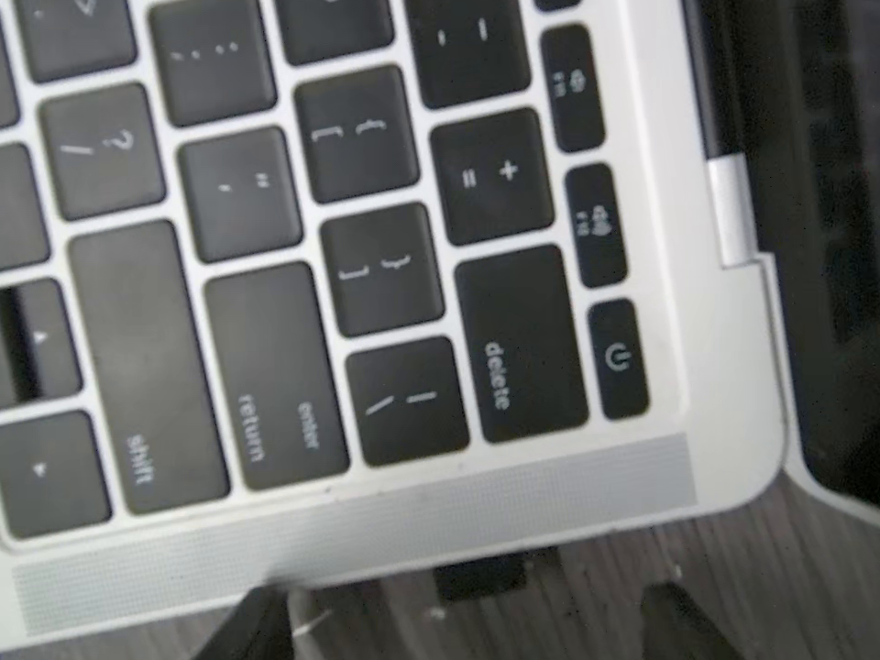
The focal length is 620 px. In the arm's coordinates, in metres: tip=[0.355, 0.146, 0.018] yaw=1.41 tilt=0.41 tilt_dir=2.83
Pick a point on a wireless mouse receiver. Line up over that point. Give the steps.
Wireless mouse receiver: pixel (478, 577)
Where the gripper would land: (479, 600)
Offset right in the image ~ 0.000 m
Offset up in the image ~ 0.004 m
Image right, in the arm's axes = (cos(yaw), sin(yaw)) = (cos(1.41), sin(1.41)) = (0.160, 0.987)
Image up, in the arm's axes = (-sin(yaw), cos(yaw)) = (-0.987, 0.160)
Move = offset right * image right + offset up * image up = 0.000 * (0.160, 0.987) + 0.004 * (-0.987, 0.160) = (-0.004, 0.001) m
Target = tip + move = (0.355, 0.146) + (-0.004, 0.001) = (0.351, 0.147) m
Distance to move = sqrt((-0.004)**2 + 0.001**2) = 0.004 m
Lined up already (within 0.02 m)? 0.004 < 0.02, so yes
